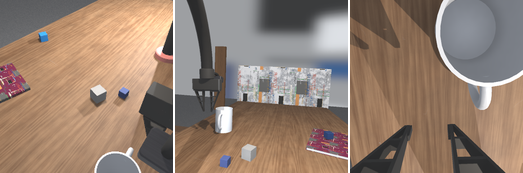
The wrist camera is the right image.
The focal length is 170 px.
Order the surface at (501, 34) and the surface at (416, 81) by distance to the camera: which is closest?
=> The surface at (501, 34) is in front.
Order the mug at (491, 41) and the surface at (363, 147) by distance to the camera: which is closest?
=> The mug at (491, 41) is in front.
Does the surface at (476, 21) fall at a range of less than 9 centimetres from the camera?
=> No.
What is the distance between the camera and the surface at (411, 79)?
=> It's roughly 23 centimetres from the lens.
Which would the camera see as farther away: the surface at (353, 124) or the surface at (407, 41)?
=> The surface at (353, 124), I'd say.
